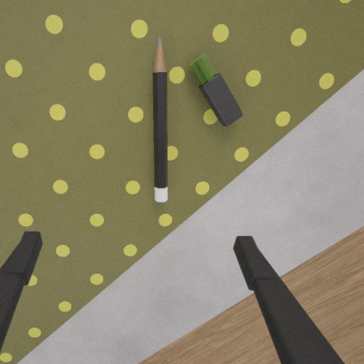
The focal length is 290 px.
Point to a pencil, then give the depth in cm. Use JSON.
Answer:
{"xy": [160, 125], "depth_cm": 19.3}

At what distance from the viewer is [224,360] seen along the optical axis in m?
1.50

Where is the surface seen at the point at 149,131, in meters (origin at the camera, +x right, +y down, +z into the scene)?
(-0.023, -0.035, 0.202)

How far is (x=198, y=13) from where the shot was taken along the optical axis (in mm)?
187

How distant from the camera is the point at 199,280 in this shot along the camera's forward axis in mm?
251

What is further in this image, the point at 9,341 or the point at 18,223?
the point at 9,341

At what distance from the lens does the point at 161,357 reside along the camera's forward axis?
4.611ft

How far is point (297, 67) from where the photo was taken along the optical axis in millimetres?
214

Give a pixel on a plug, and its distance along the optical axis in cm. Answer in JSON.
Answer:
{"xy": [215, 91], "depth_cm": 19.4}

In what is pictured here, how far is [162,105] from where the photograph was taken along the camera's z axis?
0.19 m

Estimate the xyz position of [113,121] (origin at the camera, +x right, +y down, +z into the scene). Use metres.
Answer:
(-0.048, -0.041, 0.193)

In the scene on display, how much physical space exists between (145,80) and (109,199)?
8.8cm

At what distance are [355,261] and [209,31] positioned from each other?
155.3cm

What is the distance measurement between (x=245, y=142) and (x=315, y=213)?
0.288ft

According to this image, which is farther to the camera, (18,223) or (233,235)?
(233,235)

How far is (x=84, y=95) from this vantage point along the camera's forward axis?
18.3 centimetres

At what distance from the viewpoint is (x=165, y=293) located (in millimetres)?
247

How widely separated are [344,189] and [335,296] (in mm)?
1485
